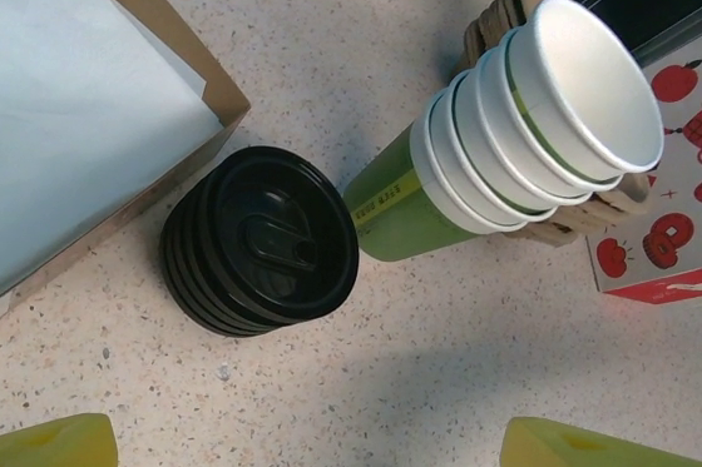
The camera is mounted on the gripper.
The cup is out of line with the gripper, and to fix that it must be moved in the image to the left.
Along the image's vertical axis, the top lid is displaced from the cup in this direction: down.
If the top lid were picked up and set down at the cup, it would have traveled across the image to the right.
